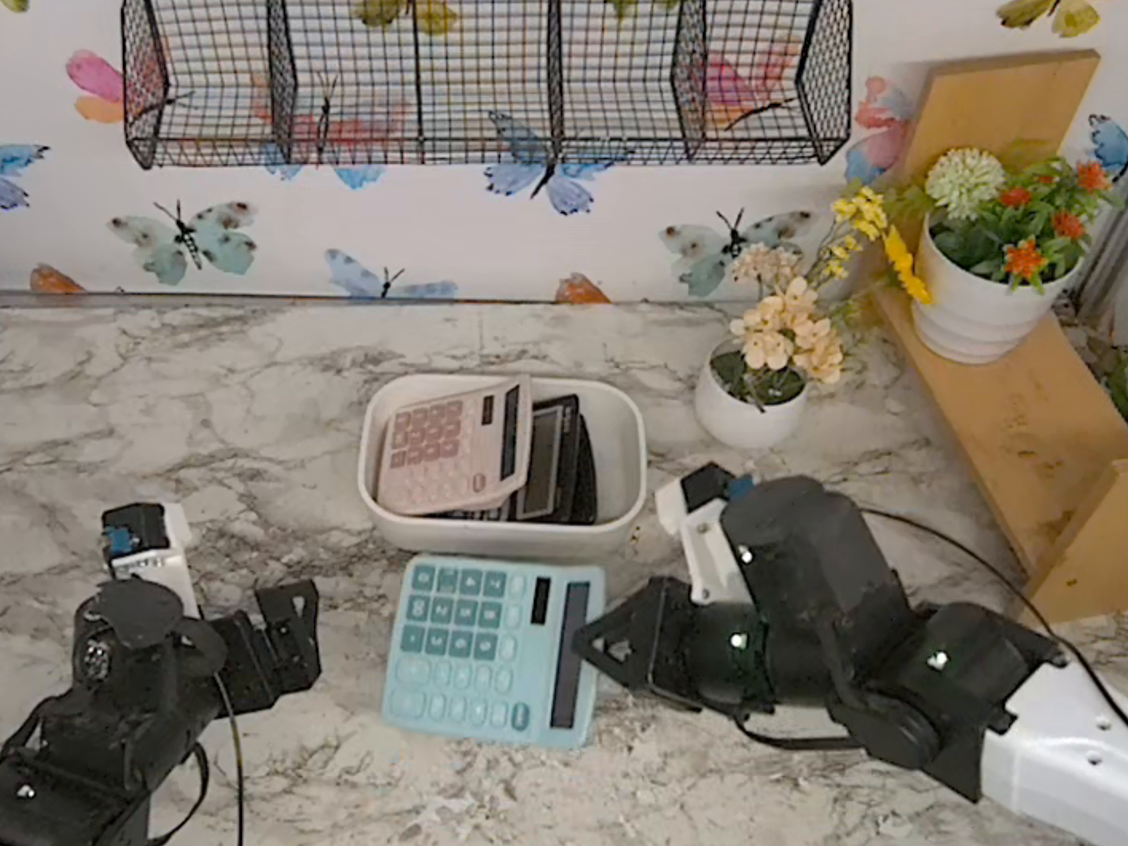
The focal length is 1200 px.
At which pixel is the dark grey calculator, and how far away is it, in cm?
(561, 475), 101.3 cm
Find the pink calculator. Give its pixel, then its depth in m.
(459, 448), 1.042 m
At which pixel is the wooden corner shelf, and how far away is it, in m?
(1050, 450), 1.027 m
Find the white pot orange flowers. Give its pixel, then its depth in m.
(998, 239), 1.005 m
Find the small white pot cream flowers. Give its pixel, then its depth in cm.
(759, 386), 109.0 cm
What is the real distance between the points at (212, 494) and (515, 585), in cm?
38.2
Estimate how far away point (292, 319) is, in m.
1.234
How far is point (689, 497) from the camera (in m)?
0.752
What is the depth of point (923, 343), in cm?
109.4
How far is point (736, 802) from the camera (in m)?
0.903
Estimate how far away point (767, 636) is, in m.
0.653
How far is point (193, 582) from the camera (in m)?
1.023
